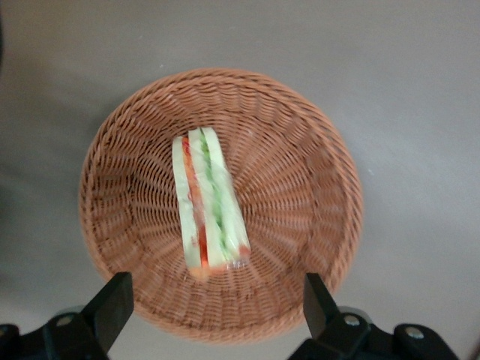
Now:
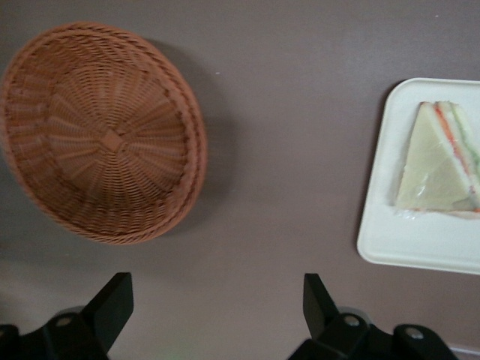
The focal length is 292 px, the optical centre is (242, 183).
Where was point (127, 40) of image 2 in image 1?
[311, 114]
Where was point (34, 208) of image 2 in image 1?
[72, 249]
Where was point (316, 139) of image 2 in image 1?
[452, 274]
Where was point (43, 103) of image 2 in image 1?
[149, 137]
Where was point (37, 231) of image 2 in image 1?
[63, 277]
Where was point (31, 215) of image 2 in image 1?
[63, 257]
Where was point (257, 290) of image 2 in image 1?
out of view
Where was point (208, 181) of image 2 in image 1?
hidden
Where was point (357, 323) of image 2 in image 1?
on the gripper
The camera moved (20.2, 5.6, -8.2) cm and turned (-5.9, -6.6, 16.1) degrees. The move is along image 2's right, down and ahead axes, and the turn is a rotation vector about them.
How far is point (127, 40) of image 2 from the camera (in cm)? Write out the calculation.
Same point in image 1: (311, 114)
Lens distortion: small
Without the rotation = (311, 114) rotated by (5.9, 6.6, -16.1) degrees = (322, 56)
Parallax in x = 322 - 127 = 195 px
Pixels from centre = 322 - 242 = 80 px
Depth = (focal length × move right - pixels from centre × move ahead) / parallax = (292 × 20.2 - 80 × (-8.2)) / 195 = (5898.4 - (-656)) / 195 = 6554.4 / 195 = 33.6 cm
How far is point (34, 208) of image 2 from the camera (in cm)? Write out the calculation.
Same point in image 1: (72, 249)
Lens distortion: small
Without the rotation = (72, 249) rotated by (5.9, 6.6, -16.1) degrees = (136, 252)
Parallax in x = 136 - 34 = 102 px
Pixels from centre = 136 - 242 = -106 px
Depth = (focal length × move right - pixels from centre × move ahead) / parallax = (292 × 20.2 - (-106) × (-8.2)) / 102 = (5898.4 - 869.2) / 102 = 5029.2 / 102 = 49.3 cm
